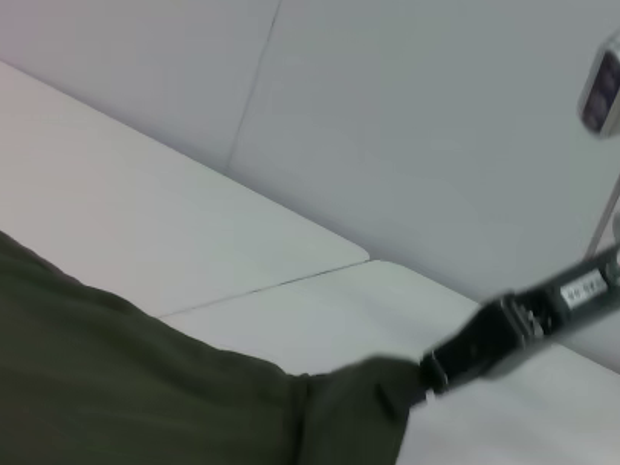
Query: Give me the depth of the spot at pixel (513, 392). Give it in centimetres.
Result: The spot at pixel (513, 392) sits about 65.9 centimetres away.
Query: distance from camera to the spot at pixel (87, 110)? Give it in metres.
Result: The camera is 0.980 metres from the spot at pixel (87, 110).
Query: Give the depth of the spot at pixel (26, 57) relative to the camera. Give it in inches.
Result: Estimated at 40.6 inches.
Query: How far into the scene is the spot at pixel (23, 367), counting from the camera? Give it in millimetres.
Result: It's about 474 millimetres away.
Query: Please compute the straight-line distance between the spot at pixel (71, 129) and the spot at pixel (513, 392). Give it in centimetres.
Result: Approximately 49.3 centimetres.
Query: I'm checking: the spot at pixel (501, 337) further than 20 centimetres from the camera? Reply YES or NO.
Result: YES
